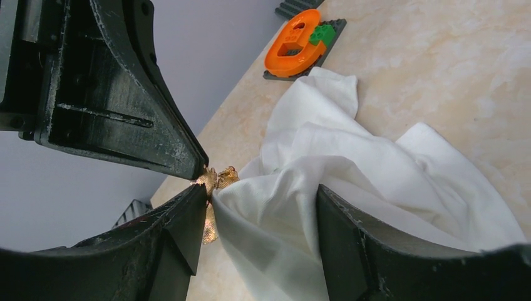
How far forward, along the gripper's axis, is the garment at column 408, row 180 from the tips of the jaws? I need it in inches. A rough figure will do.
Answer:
2 in along the approach axis.
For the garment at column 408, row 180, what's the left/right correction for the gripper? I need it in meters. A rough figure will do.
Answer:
That's 0.13 m right.
